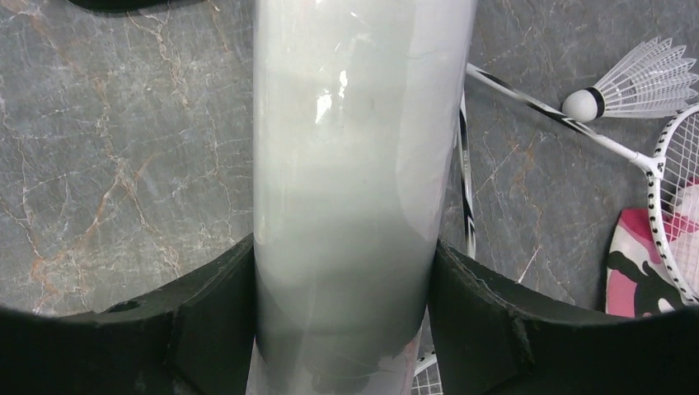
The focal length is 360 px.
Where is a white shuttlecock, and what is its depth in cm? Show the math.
Position in the image: (641, 90)
Edge pixels: (614, 66), (652, 117)
Apparent size = √((652 − 614)² + (117 − 66)²) = 64 px
Real size ≈ 5.0 cm
Depth = focal length × real size ÷ apparent size = 360 × 5.0 ÷ 64 = 28.1 cm
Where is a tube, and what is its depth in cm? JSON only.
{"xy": [360, 59], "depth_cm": 8.3}
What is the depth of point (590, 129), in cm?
30.8
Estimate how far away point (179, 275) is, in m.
0.24
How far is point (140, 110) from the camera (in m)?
0.23
